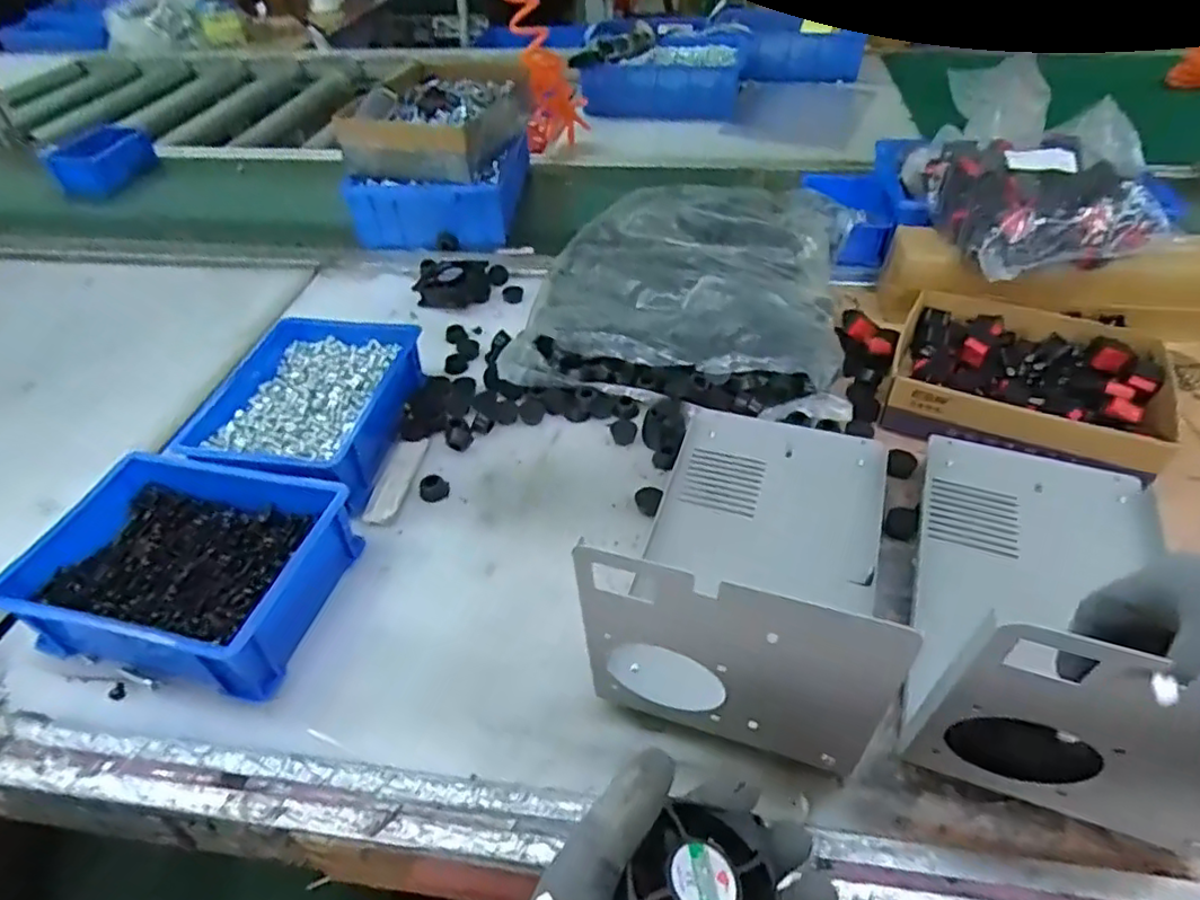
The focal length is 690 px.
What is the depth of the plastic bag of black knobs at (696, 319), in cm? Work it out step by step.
Endpoints: (497, 369), (847, 404)
Real span ≈ 37.6 cm
Span in pixels = √((847 − 497)² + (404 − 369)²) = 352 px
Depth = focal length × real span ÷ span in pixels = 690 × 37.6 ÷ 352 = 73.7 cm
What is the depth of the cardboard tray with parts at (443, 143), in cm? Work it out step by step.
Endpoints: (332, 122), (527, 122)
Real span ≈ 26.4 cm
Span in pixels = 527 − 332 = 195 px
Depth = focal length × real span ÷ span in pixels = 690 × 26.4 ÷ 195 = 93.4 cm
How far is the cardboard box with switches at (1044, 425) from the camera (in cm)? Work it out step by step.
Endpoints: (894, 360), (1177, 410)
Real span ≈ 25.8 cm
Span in pixels = √((1177 − 894)² + (410 − 360)²) = 287 px
Depth = focal length × real span ÷ span in pixels = 690 × 25.8 ÷ 287 = 62.0 cm
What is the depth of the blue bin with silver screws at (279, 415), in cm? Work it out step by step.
Endpoints: (175, 433), (369, 497)
Real span ≈ 18.6 cm
Span in pixels = √((369 − 175)² + (497 − 433)²) = 204 px
Depth = focal length × real span ÷ span in pixels = 690 × 18.6 ÷ 204 = 62.9 cm
